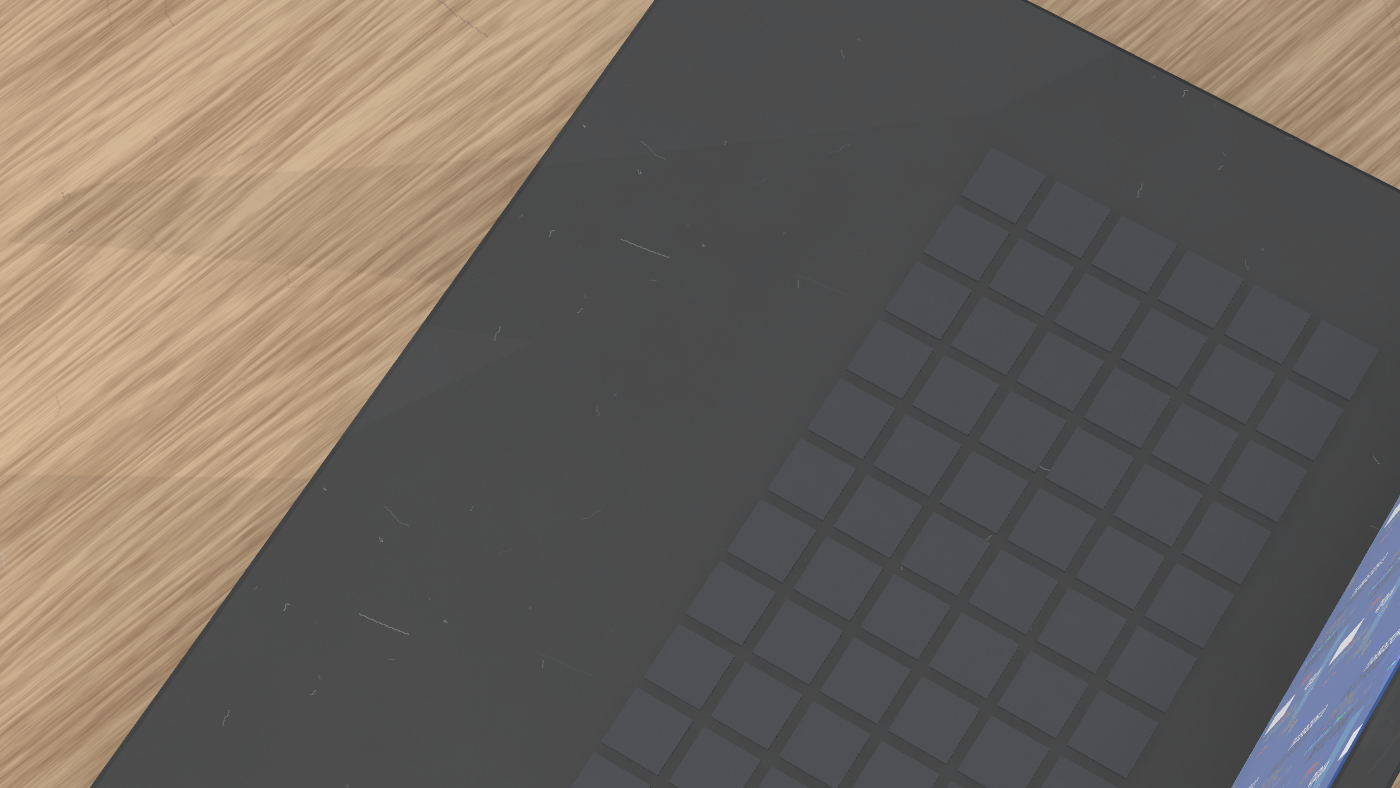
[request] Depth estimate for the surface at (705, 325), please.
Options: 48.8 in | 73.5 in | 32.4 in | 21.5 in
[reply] 32.4 in
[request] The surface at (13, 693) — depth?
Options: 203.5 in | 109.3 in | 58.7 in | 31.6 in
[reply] 31.6 in
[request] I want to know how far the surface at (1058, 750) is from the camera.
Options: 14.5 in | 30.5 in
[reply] 30.5 in
